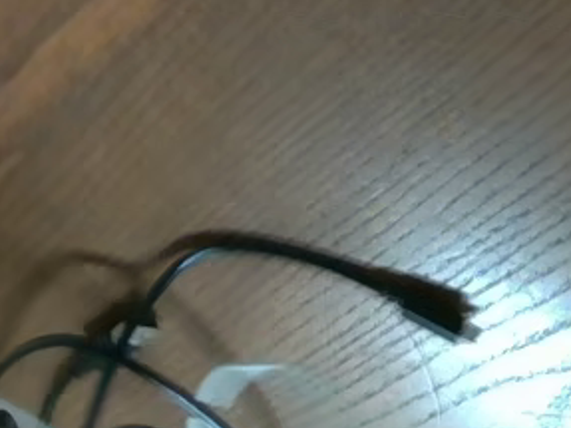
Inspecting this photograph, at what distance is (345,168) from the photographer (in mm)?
208

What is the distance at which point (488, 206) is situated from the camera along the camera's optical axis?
201 millimetres

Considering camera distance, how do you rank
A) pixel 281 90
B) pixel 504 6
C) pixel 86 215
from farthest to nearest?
pixel 86 215 > pixel 281 90 > pixel 504 6

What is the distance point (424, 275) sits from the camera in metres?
0.214

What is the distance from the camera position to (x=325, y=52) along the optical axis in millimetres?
198

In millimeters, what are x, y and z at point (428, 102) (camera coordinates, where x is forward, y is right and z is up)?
(195, 44, 34)

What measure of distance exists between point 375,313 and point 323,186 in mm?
49

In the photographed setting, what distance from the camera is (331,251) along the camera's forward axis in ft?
0.719

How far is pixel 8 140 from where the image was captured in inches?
9.22

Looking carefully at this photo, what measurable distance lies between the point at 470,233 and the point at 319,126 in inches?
2.35

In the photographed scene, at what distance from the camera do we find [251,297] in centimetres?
23.2

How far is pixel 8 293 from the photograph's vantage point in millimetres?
257

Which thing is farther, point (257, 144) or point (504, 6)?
point (257, 144)

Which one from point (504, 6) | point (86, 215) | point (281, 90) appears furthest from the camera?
point (86, 215)

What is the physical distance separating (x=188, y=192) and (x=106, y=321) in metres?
0.066

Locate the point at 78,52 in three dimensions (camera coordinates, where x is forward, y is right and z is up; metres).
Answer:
(0.217, -0.067, 0.052)

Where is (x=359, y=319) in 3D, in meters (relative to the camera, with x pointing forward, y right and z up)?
(0.225, 0.026, -0.037)

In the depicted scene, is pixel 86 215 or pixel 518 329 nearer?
pixel 518 329

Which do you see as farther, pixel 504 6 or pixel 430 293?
pixel 430 293

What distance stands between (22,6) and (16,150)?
0.049 m

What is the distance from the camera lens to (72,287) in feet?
0.818

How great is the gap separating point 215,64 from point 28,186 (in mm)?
85
